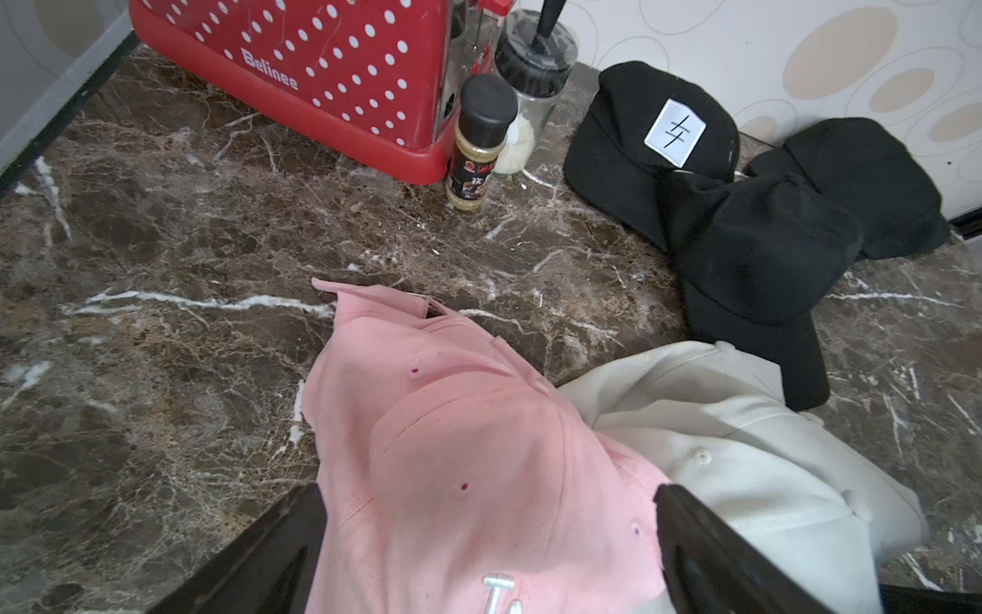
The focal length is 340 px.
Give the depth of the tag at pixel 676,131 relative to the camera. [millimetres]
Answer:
357 millimetres
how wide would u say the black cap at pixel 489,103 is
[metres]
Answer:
0.038 metres
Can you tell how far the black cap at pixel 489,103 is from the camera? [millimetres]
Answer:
231 millimetres
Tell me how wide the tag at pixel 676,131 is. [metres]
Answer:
0.049 metres
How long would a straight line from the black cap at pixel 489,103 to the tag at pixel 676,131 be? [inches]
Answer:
9.3 inches
